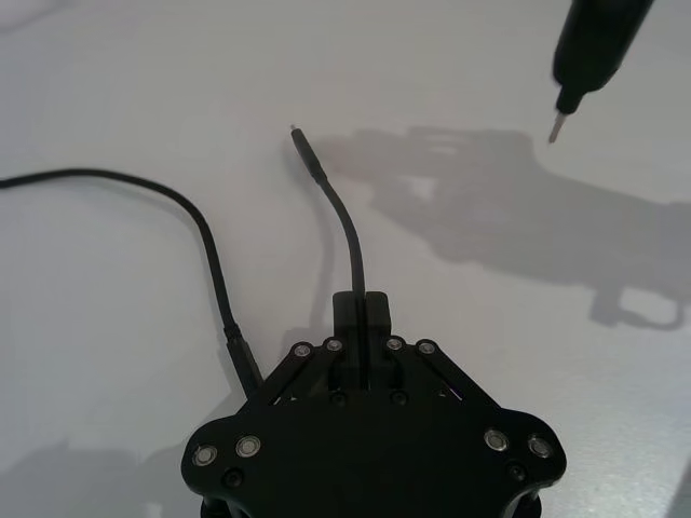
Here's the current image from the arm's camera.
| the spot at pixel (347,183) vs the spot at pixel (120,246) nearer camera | The spot at pixel (120,246). |
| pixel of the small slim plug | (305,145) |
